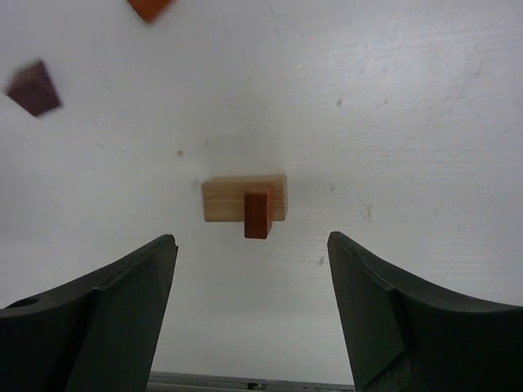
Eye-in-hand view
- how much further forward from the jaw tips to the narrow red-brown block at (257, 213)
No need to be exact.
- Measured along the approach axis, the fingertips are short of the narrow red-brown block at (257, 213) by 4 cm.
- how much further forward from the jaw tips to the light tan block at (229, 199)
No need to be exact.
- Measured along the approach axis, the fingertips are short of the light tan block at (229, 199) by 7 cm.
- how far sideways is the light tan block at (229, 199) from the tool tip
No need to be exact.
- The lateral offset of the light tan block at (229, 199) from the gripper fingertips is 2 cm to the left.
